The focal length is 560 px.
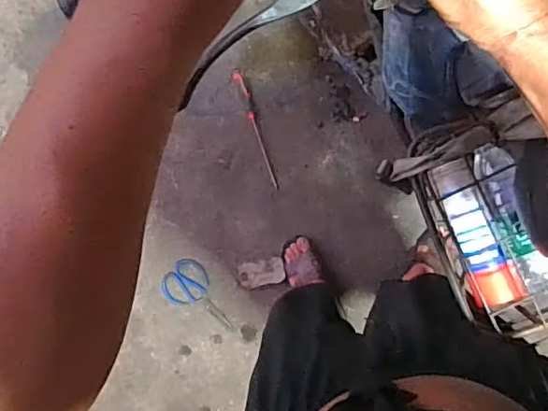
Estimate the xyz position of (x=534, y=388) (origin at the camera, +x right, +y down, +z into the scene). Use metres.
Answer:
(0.246, 0.173, 0.525)

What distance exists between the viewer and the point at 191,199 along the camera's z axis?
1433 millimetres

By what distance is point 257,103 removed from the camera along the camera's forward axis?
1384 mm

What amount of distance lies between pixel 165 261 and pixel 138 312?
6.13 inches

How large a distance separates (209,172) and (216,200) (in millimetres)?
74

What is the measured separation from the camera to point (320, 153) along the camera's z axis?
138.2 centimetres

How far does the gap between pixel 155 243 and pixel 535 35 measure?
1.25 metres

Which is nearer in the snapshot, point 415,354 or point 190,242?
point 415,354

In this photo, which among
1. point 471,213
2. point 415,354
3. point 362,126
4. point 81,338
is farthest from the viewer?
point 362,126

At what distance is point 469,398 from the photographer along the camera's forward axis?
41.7 cm

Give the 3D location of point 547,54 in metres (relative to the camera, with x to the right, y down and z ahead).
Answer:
(0.150, -0.083, 0.304)

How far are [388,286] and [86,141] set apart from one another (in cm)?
93.7

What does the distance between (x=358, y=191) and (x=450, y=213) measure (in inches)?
24.46

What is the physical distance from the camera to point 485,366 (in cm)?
54.1

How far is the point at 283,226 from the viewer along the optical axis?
139.8 cm

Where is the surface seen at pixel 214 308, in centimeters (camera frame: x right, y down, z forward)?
(-15.2, 26.4, 142.0)

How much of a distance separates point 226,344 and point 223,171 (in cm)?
43.8

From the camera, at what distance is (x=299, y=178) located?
1.39 m

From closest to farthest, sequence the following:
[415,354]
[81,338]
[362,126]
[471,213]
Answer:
[81,338]
[415,354]
[471,213]
[362,126]

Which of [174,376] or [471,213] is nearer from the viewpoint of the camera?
[471,213]

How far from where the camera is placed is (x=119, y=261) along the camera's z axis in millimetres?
226

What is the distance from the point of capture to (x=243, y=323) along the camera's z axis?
1391 mm

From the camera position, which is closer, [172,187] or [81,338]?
[81,338]
